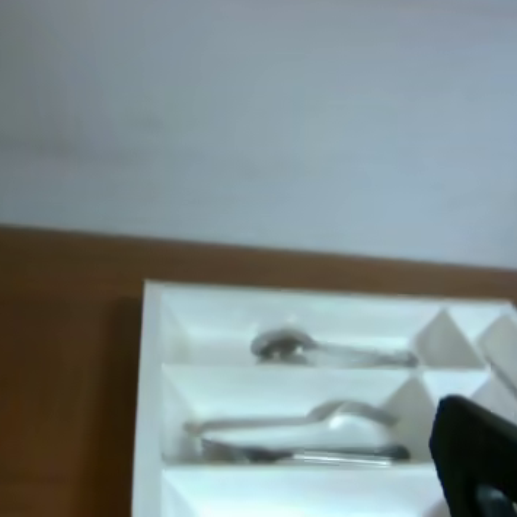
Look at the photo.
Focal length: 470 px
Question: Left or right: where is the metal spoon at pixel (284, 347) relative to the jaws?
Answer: right

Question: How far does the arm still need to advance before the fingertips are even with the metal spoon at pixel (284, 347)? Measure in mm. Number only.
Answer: 347

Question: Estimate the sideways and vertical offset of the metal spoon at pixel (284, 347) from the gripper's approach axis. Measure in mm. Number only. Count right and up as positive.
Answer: [77, -243]

